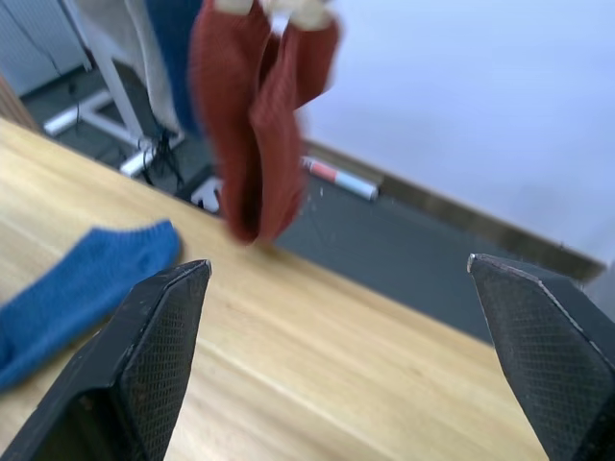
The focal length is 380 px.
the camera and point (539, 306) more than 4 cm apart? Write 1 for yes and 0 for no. 1
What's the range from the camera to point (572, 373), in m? Around 0.064 m
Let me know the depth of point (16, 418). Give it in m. Around 0.233 m
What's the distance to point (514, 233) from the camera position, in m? Around 0.904 m
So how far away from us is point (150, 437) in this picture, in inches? Around 2.6 in
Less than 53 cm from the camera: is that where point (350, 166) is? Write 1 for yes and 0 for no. 0
